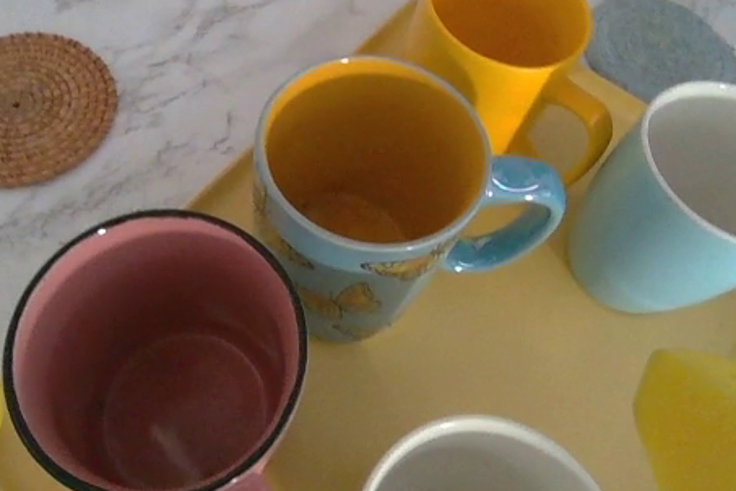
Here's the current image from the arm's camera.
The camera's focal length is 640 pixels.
If I exchange the positions of the pink cup at x=156, y=348 and the yellow cup at x=502, y=20, which way does the pink cup at x=156, y=348 travel in this photo, left or right?
A: left
B: right
B

After rotating the frame by 180°, which direction from the yellow cup at x=502, y=20, left or right, would you look to find the pink cup at x=156, y=348?
A: left
B: right
B

Using clock directions with 12 straight ahead, is the brown woven coaster at x=18, y=109 nearer 3 o'clock or 9 o'clock for someone behind the camera facing the same way?
A: 3 o'clock
B: 9 o'clock
B

After mirroring the image left-to-right, is the brown woven coaster at x=18, y=109 on the left or right side?
A: right
B: left
A

Turn the image a quarter turn anticlockwise: which of the yellow cup at x=502, y=20 or the pink cup at x=156, y=348 is then nearer the left-hand edge?
A: the yellow cup
B: the pink cup
A

